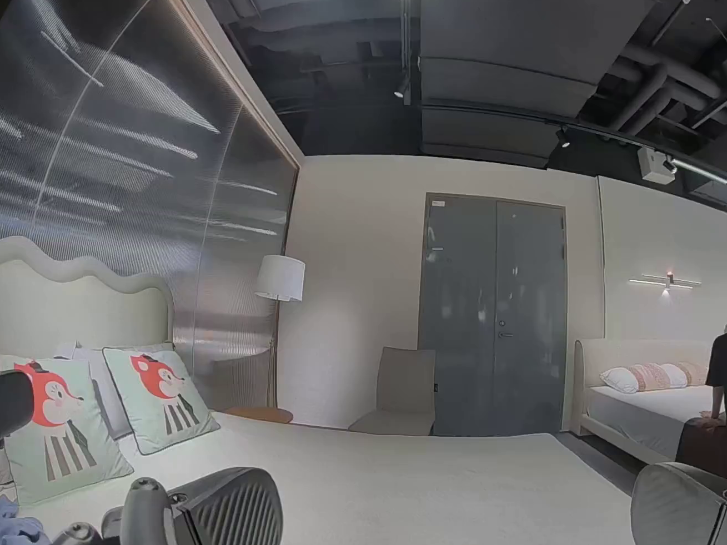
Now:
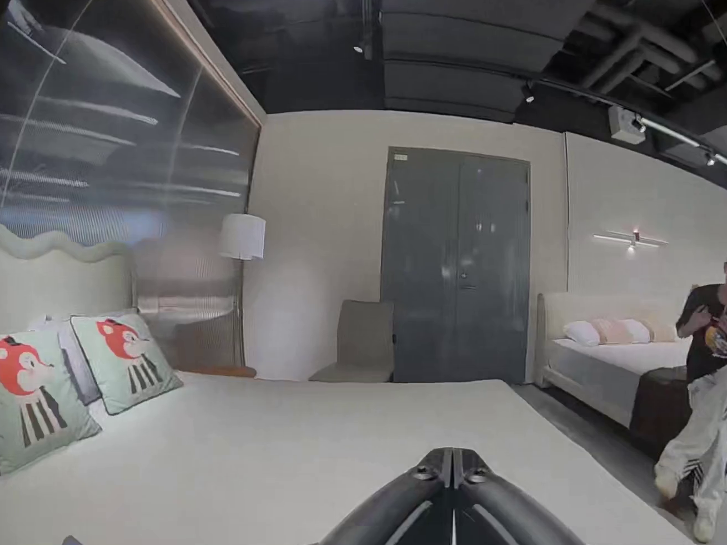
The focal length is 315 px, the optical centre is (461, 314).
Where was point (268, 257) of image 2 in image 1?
[307, 299]
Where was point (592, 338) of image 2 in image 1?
[631, 385]
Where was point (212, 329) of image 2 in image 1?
[248, 367]
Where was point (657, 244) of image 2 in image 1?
[690, 285]
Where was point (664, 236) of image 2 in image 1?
[697, 277]
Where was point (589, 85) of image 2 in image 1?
[618, 127]
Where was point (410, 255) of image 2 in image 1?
[448, 301]
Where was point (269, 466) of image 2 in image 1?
[324, 527]
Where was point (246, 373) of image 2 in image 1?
[283, 417]
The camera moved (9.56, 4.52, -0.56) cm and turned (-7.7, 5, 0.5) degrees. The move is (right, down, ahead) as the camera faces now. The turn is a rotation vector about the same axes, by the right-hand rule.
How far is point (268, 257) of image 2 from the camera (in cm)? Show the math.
Match in image 1: (307, 299)
Lens distortion: too large to triangulate
Estimated depth ≈ 256.4 cm
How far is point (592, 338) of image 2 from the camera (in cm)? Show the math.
Match in image 1: (631, 385)
Lens distortion: too large to triangulate
Estimated depth ≈ 258.1 cm
